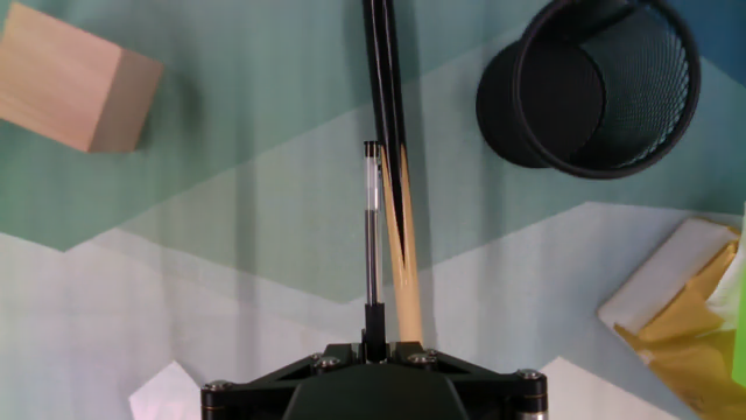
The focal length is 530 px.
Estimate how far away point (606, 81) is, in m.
0.334
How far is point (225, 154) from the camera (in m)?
0.342
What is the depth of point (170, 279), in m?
0.352
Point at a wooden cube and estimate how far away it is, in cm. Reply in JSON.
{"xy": [78, 83], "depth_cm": 27.5}
